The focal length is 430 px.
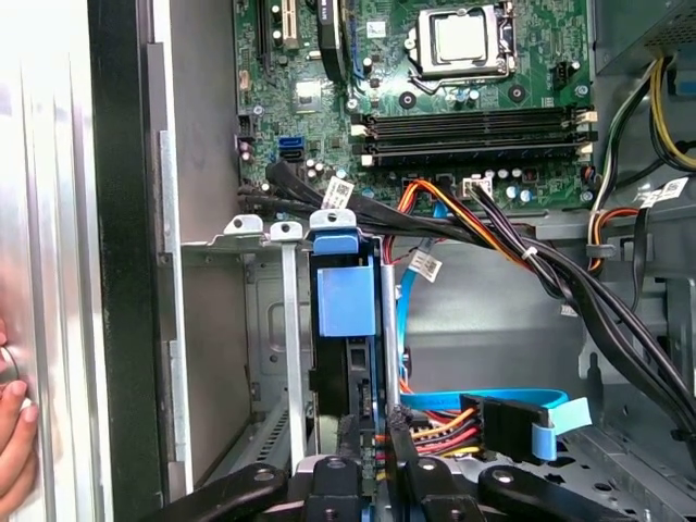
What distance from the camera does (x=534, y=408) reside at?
163 mm

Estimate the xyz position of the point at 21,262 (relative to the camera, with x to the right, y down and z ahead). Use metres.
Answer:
(-0.258, -0.002, 0.335)

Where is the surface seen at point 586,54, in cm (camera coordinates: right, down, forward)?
(16.4, -14.4, 29.1)

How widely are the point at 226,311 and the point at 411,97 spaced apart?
0.191 metres

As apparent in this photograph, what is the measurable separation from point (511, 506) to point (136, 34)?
18.3 centimetres

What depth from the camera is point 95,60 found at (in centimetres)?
14.9

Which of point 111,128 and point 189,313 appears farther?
point 189,313

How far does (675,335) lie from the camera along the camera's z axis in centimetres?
28.7

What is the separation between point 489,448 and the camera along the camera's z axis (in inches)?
6.67

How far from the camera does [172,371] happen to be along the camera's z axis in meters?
0.155

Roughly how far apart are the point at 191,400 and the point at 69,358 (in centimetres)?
19.1

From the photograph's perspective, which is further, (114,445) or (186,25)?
(186,25)

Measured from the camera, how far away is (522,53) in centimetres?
29.3

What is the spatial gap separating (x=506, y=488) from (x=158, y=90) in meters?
0.165

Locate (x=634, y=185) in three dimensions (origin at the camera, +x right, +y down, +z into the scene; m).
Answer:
(0.201, -0.056, 0.298)

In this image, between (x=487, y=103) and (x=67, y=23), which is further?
(x=67, y=23)

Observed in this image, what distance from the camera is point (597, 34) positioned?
0.297m

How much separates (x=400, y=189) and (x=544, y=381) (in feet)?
0.570

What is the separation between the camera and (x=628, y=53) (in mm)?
270

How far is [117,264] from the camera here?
0.490ft

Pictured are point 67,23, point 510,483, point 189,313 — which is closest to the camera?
point 510,483

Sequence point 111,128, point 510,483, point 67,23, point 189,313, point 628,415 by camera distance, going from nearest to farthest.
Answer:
point 510,483
point 111,128
point 189,313
point 628,415
point 67,23

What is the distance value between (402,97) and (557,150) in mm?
108
